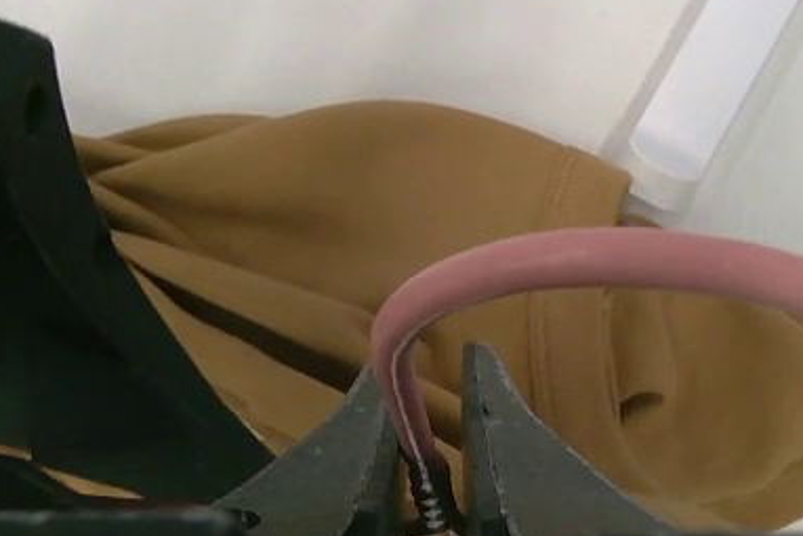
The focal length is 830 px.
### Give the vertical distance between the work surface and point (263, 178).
1.7 cm

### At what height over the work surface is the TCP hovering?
15.1 cm

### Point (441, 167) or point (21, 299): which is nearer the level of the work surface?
Point (441, 167)

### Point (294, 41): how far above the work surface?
0.0 cm

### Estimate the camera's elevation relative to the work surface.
30.1 cm

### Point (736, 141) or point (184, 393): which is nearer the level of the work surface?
Point (736, 141)

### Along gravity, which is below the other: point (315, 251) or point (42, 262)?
Point (315, 251)

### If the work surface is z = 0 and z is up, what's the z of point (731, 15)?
1.8 cm

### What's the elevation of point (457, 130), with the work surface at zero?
2.7 cm

